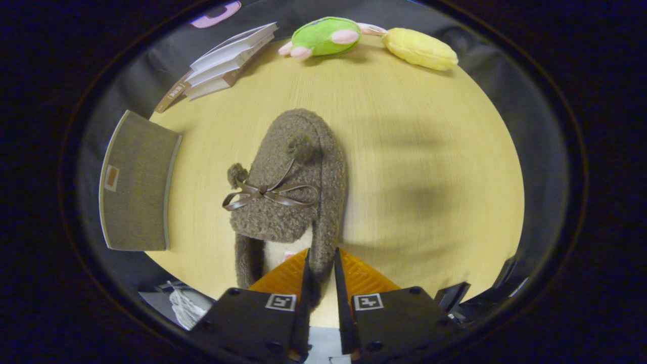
The distance between the lens and the round wooden table at (429, 126) is 187 mm.
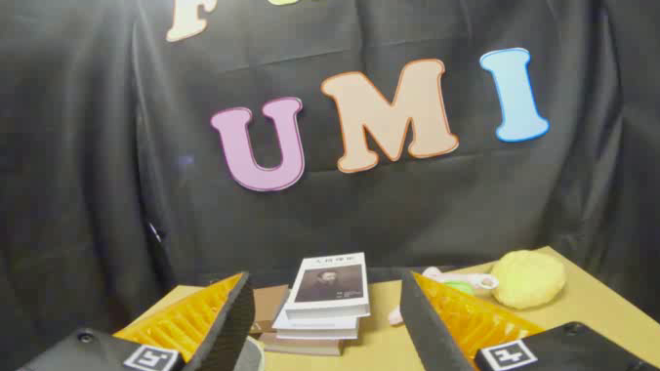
The distance between the lens and the point at (484, 277) is 565 mm.
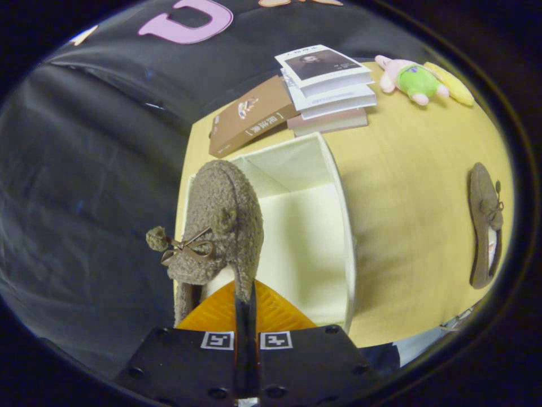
The distance between the lens and the point at (136, 183) is 549 mm.
